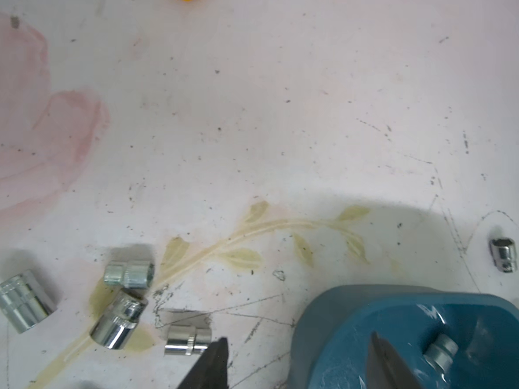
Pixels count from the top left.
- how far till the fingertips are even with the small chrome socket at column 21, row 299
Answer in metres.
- Around 0.05m forward.
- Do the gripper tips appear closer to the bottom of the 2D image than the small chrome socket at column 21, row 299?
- Yes.
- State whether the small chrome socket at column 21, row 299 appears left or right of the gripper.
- Left, I think.
